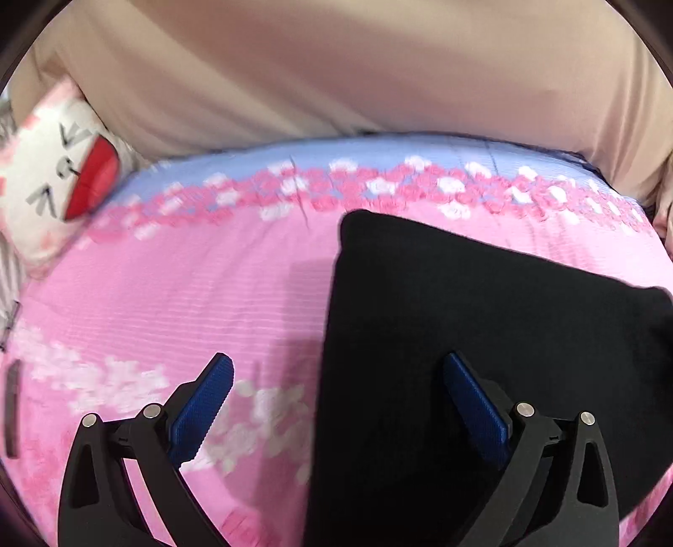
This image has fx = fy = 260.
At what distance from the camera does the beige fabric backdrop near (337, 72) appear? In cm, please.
The depth is 23.5 cm.
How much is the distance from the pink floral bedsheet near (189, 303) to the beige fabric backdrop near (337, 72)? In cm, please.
roughly 29.5 cm
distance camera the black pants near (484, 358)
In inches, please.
The depth is 5.0 in.
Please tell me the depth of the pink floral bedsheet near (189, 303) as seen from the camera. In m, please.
The depth is 0.181 m.
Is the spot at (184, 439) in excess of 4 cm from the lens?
Yes.
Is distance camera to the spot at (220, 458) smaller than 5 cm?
No.
